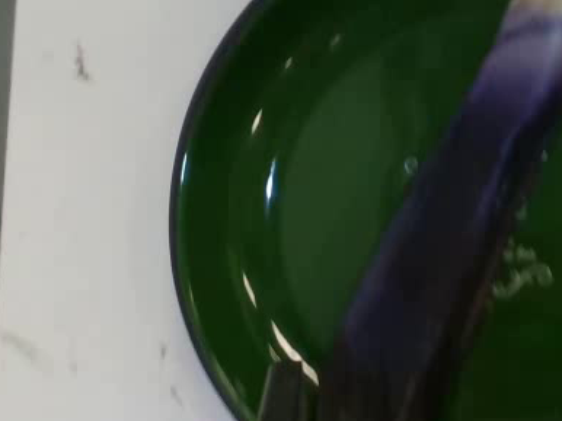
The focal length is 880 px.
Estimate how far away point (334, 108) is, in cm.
35.4
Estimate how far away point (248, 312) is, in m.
0.35
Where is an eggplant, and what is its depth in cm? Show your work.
Pixel: (396, 356)
Endpoints: (417, 175), (513, 217)
Size in the image = √((513 − 417)² + (217 − 175)²) = 105 px
Actual size ≈ 3.6 cm
Depth = focal length × actual size ÷ size in the image = 880 × 3.6 ÷ 105 = 30.2 cm
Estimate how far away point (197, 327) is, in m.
0.34
